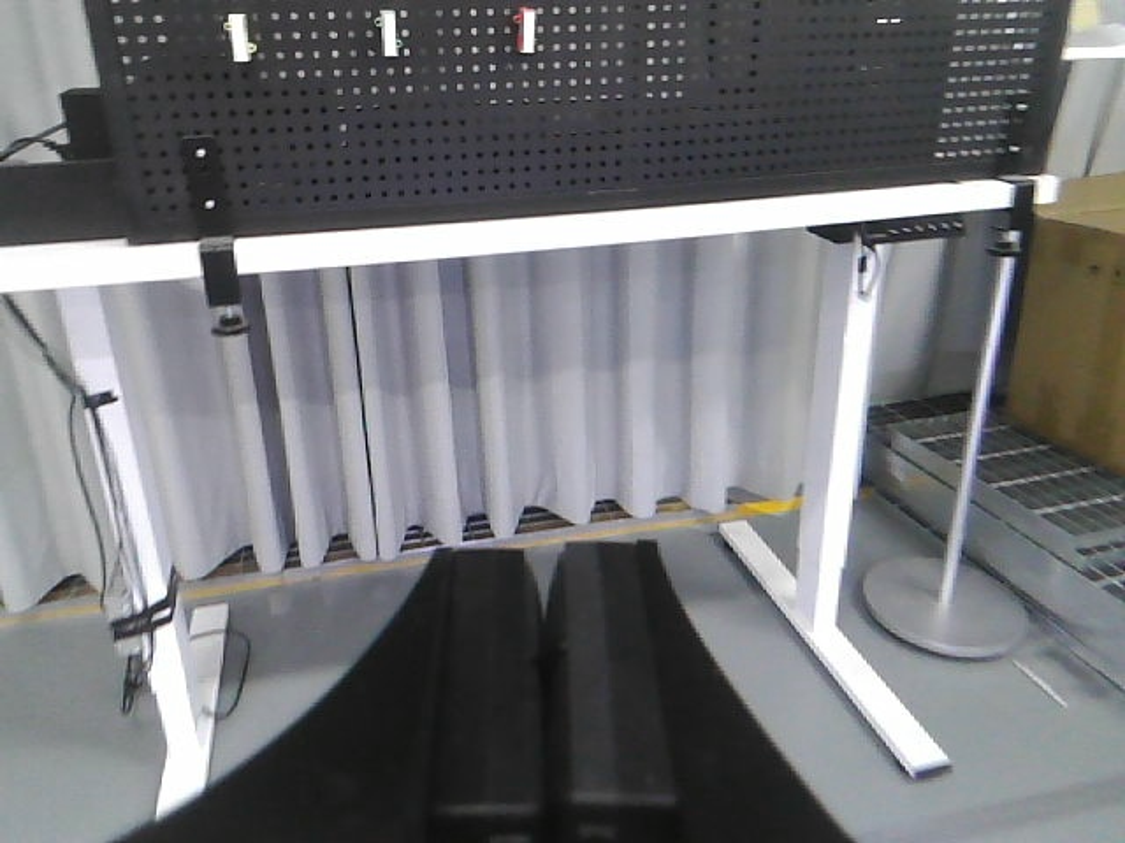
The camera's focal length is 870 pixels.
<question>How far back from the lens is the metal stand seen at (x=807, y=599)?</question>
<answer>The depth is 151.0 centimetres.</answer>
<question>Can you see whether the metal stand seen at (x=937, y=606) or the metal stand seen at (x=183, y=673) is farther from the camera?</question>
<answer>The farther one is the metal stand seen at (x=937, y=606).</answer>
